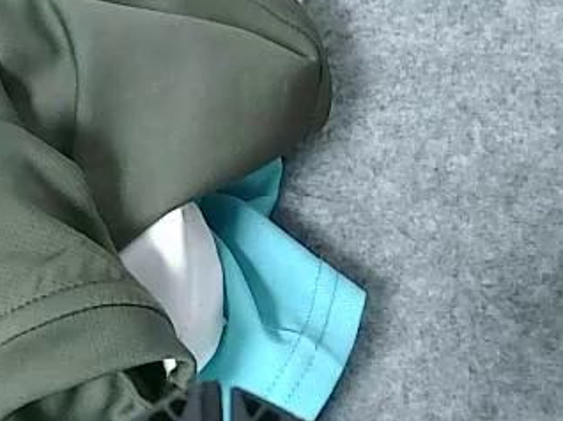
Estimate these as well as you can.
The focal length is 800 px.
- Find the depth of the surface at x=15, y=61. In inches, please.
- 10.3 in
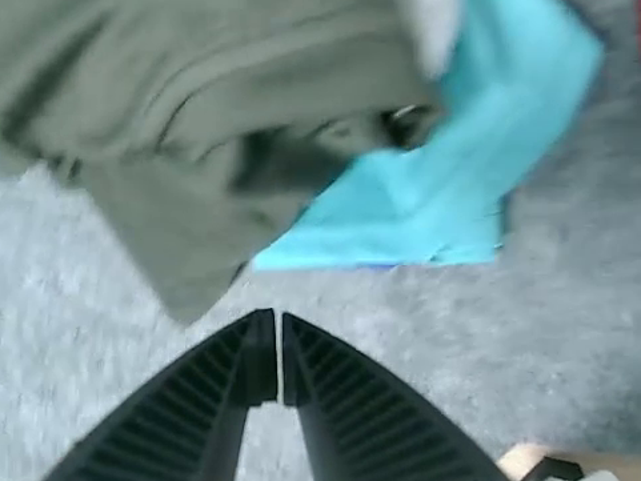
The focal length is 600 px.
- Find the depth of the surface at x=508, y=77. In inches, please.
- 7.4 in
